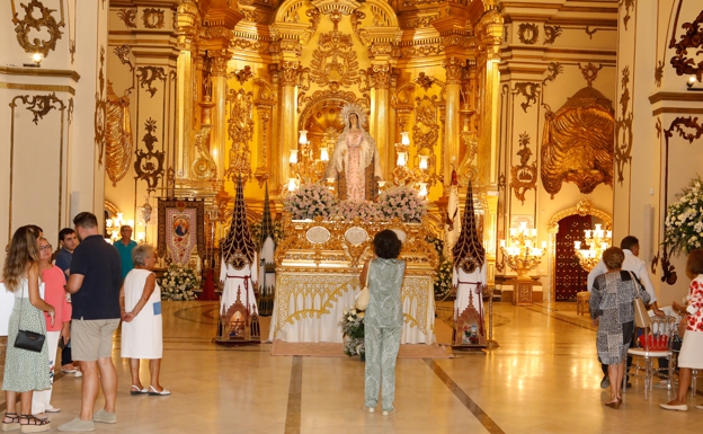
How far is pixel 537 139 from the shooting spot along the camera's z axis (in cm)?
2216

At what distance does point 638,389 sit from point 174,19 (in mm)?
15194

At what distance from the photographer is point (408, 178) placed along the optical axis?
83.1 ft

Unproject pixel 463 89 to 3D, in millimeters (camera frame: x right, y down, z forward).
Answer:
(3116, -3538, 25547)

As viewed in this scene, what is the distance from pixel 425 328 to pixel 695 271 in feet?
15.6

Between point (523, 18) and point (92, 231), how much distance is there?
1598 centimetres

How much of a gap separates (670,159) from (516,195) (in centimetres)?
888

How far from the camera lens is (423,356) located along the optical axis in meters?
12.7

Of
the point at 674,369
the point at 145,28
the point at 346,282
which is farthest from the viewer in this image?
the point at 145,28

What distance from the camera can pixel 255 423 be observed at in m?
8.36

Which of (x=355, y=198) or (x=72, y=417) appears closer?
(x=72, y=417)

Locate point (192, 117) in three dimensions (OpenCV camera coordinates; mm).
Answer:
(-4054, -2521, 23375)

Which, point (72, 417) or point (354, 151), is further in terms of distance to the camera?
point (354, 151)

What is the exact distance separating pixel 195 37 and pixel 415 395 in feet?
52.3

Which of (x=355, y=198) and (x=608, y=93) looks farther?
(x=608, y=93)

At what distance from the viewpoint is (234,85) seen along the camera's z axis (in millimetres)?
26438

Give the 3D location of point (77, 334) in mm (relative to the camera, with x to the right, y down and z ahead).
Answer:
(-2395, 1023, 8023)

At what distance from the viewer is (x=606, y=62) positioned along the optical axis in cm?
2228

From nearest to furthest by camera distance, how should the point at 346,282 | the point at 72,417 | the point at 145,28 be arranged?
the point at 72,417
the point at 346,282
the point at 145,28

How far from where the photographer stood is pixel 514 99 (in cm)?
2214

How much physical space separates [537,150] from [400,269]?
45.7ft

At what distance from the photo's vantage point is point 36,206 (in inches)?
518

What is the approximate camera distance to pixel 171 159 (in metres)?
22.5
